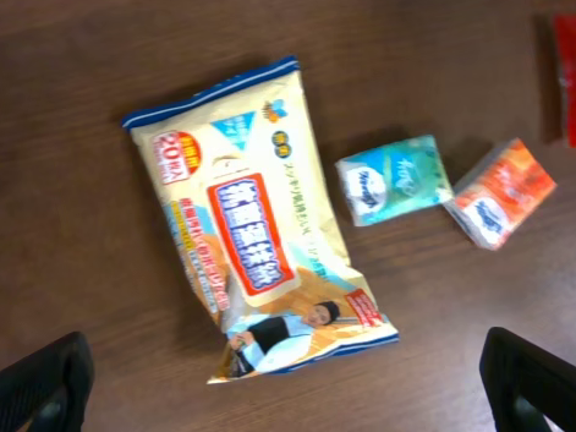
With pixel x increasing to the right, is the image centre's x minus the green packet at (393,175)'s x-coordinate positive or negative?
(A) negative
(B) positive
Answer: A
Imagine looking back at the camera from the far side of the scene. Would the yellow wipes pack at (224,142) be on your left or right compared to the green packet at (393,175)?
(A) right
(B) left
Answer: A
In the camera's view, would moving the gripper a little to the left bring it sideways nearer to the yellow wipes pack at (224,142)?
(A) no
(B) yes
Answer: B
